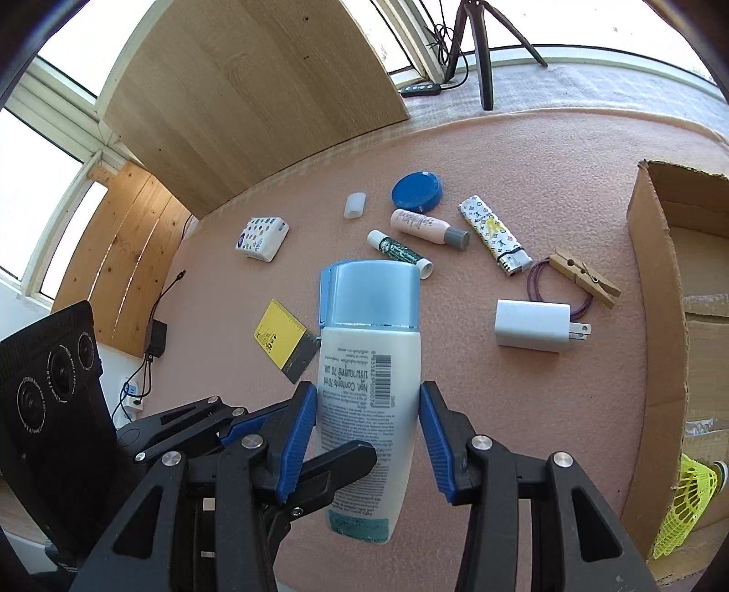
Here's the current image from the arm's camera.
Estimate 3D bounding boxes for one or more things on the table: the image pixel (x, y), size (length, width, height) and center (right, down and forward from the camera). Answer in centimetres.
white power adapter: [548, 327]; [6.2, 2.5, 3.5]; [11.2, 2.1, 14.8] cm
wooden clothespin: [575, 269]; [5.8, 2.1, 1.5]; [15.4, -1.5, 15.2] cm
pink bottle: [436, 231]; [7.1, 1.9, 2.0]; [5.5, -5.5, 23.1] cm

